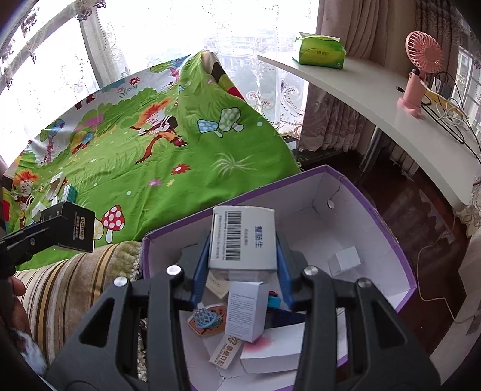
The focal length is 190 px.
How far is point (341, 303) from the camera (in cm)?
6.0
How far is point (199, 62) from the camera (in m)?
0.38
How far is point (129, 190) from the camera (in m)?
0.29
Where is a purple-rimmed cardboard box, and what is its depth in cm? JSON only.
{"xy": [316, 230], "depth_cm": 32.4}
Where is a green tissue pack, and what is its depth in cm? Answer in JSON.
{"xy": [323, 50], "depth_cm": 35.2}
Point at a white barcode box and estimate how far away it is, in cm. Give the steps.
Position in the image: (243, 234)
Edge pixels: (210, 242), (275, 244)
Span in the image = sqrt((275 - 210)**2 + (244 - 242)**2) = 65 px
Actual span ~ 3.7 cm
Distance from the camera = focal length * actual span / span in the image = 190 * 3.7 / 65 = 10.8 cm
